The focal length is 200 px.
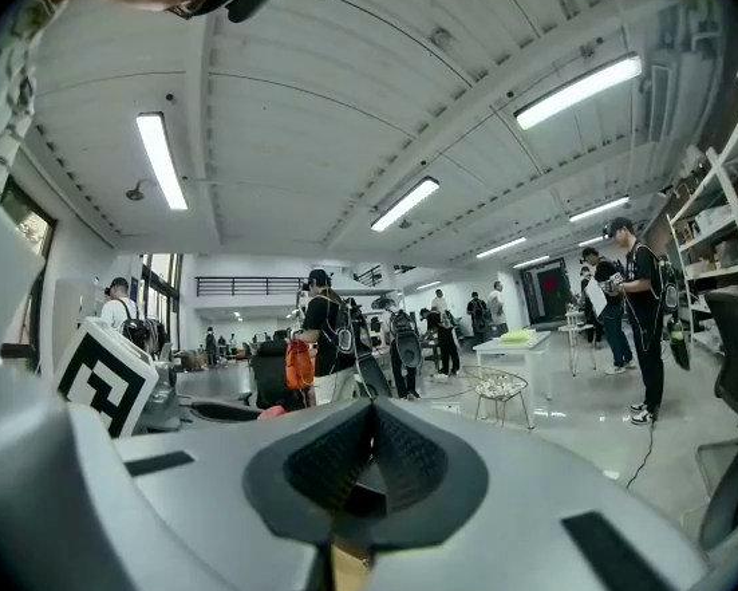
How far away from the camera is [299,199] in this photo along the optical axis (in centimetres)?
251.9

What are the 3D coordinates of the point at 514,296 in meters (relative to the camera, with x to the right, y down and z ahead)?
(3.372, 0.014, 4.061)

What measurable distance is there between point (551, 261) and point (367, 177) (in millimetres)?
4547

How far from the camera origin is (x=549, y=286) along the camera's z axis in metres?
3.816

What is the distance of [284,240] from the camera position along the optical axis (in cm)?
357.9

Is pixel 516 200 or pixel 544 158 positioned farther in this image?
pixel 516 200

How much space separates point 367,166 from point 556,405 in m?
3.335

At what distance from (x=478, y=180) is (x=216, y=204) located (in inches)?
139.68

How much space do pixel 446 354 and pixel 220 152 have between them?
13.990ft

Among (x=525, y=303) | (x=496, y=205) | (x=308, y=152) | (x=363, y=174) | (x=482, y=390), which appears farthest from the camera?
(x=525, y=303)

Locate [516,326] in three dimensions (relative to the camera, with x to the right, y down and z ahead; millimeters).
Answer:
(3369, 693, 3975)

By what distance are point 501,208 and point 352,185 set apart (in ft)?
7.682

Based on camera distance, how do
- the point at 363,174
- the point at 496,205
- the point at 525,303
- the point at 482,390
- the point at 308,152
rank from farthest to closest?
the point at 525,303, the point at 496,205, the point at 363,174, the point at 308,152, the point at 482,390

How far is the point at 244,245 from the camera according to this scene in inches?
126.03

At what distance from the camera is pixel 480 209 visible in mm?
3055

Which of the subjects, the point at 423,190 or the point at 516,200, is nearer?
the point at 423,190

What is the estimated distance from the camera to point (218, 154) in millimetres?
1537

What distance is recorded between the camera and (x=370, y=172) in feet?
7.143

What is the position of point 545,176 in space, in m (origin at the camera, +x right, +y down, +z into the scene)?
(2.496, -1.734, 2.079)

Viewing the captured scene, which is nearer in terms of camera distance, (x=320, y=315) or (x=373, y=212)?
(x=320, y=315)

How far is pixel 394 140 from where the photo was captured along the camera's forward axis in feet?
5.687

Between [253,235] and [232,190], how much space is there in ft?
3.877

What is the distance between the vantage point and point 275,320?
4.593 m
